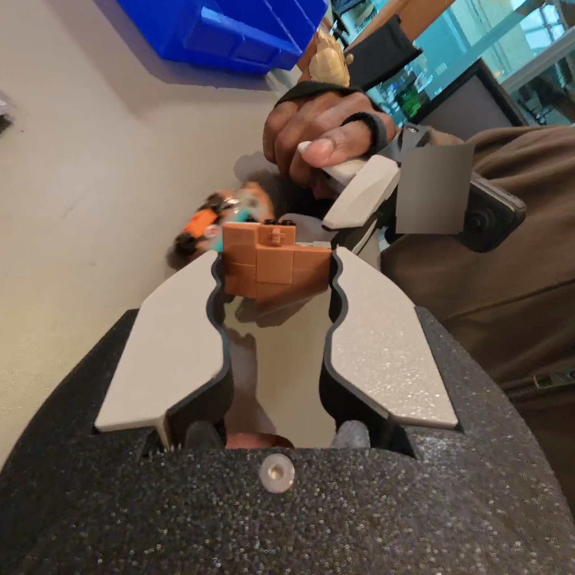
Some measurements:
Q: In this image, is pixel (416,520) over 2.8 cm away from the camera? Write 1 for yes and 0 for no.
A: 1
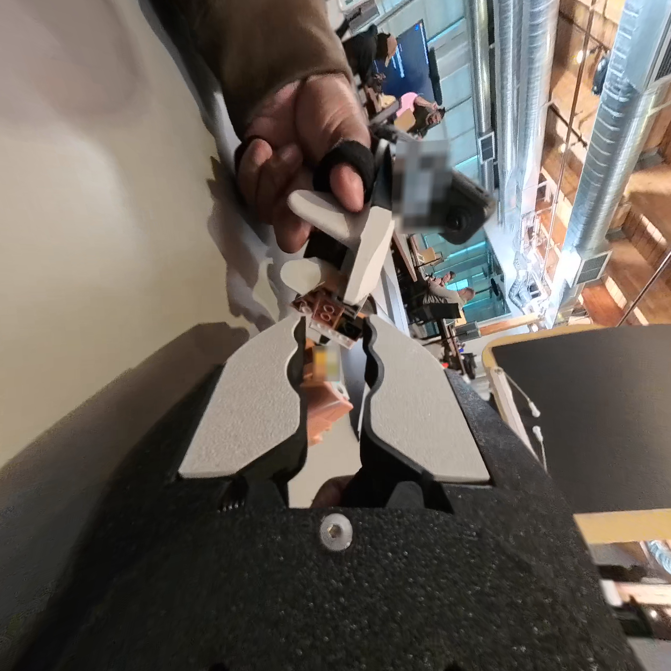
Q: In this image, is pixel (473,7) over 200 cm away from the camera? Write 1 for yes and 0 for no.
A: 1
